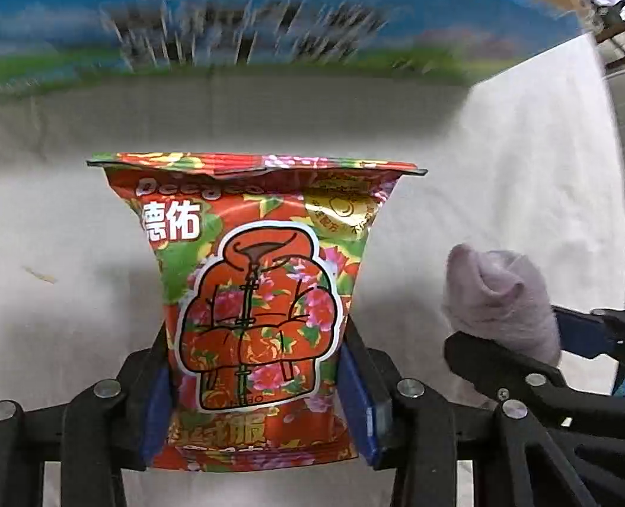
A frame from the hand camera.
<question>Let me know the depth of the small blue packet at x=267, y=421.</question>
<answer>This image doesn't seem to have a small blue packet in it.</answer>
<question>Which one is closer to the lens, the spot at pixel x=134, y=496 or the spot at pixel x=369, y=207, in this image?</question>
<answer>The spot at pixel x=369, y=207 is closer to the camera.</answer>
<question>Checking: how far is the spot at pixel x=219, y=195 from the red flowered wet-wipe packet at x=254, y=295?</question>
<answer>The distance is about 27 mm.</answer>
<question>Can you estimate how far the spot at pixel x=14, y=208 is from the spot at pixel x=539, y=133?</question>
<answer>It comes to 382 mm.</answer>
